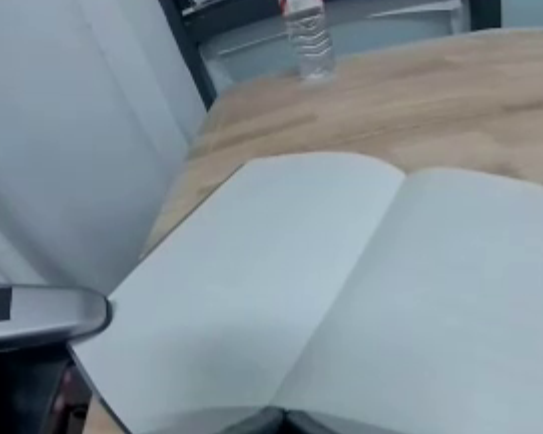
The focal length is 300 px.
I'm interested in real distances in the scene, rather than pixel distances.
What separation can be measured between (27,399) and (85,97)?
779 mm

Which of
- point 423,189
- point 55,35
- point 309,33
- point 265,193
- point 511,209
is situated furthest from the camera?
point 55,35

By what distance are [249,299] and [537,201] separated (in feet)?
0.55

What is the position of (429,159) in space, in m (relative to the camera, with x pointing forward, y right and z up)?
(0.210, 0.116, 0.046)

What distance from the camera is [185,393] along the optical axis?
0.12 metres

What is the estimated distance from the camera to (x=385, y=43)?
0.91 meters

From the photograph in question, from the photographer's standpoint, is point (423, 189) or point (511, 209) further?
point (423, 189)

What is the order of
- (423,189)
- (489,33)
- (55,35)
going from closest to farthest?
1. (423,189)
2. (489,33)
3. (55,35)

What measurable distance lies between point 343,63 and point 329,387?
1.824 feet

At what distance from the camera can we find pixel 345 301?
0.13 meters

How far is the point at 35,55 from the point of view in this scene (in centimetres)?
62.0

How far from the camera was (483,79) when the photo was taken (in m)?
0.31

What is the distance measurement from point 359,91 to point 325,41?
0.14 meters

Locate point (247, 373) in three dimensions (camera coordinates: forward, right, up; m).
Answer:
(0.119, -0.011, -0.067)

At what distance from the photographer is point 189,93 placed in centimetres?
87.6

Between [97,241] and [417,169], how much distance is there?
105.5 cm

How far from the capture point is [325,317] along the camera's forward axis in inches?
5.09

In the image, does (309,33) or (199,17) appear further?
(199,17)

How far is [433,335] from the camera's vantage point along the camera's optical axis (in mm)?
101

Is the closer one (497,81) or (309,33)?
(497,81)

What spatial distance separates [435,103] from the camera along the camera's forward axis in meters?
0.29

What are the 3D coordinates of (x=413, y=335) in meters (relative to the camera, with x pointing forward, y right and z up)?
(0.105, 0.056, -0.045)

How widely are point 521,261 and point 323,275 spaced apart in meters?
0.10
